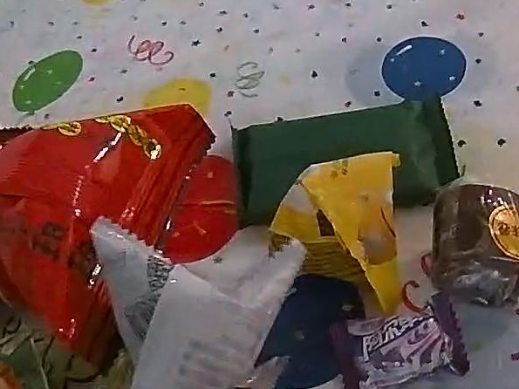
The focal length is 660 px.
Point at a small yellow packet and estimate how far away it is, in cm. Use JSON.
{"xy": [338, 207], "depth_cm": 17.9}
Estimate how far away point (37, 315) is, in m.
0.20
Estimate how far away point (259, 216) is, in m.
0.24
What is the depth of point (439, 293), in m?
0.19
